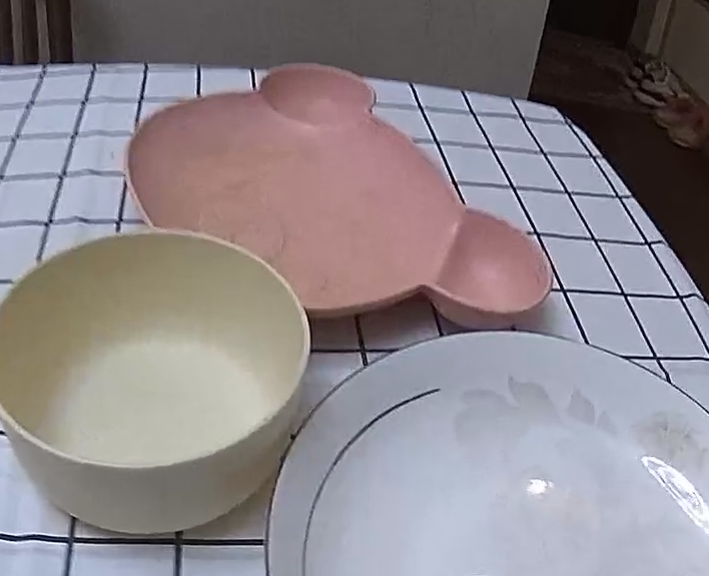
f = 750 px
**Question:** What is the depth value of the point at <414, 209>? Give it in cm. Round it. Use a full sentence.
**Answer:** Looking through the camera, the point at <414, 209> is about 39 centimeters away.

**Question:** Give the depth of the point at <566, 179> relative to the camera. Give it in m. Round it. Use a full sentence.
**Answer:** The point at <566, 179> appears at a camera distance of 0.48 meters.

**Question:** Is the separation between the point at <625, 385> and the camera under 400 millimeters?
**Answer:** yep

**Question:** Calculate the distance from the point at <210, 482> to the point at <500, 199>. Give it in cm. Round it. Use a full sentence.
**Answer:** The vector from the point at <210, 482> to the point at <500, 199> has a length of 28 centimeters.

